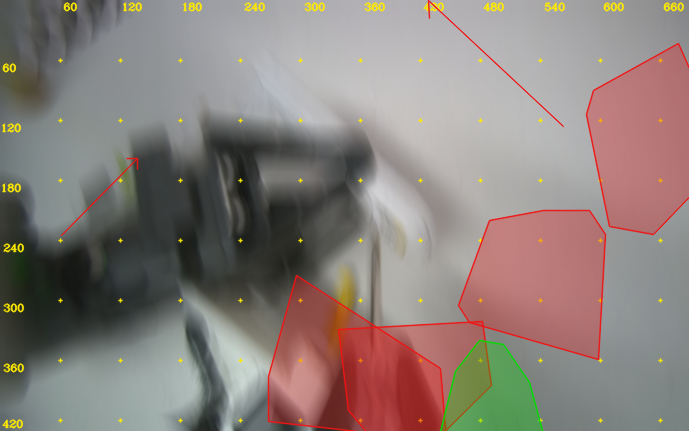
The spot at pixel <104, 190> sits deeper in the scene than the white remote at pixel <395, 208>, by 10.3 cm.
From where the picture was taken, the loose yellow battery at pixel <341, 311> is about 16.7 cm away.
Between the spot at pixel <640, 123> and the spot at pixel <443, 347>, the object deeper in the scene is the spot at pixel <640, 123>.
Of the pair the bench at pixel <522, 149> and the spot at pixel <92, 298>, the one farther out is the bench at pixel <522, 149>.
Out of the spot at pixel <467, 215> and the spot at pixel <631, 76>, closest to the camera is the spot at pixel <467, 215>.
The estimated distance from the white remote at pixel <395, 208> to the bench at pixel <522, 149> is 14.4 cm.
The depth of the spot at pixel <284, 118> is 16.7 cm.
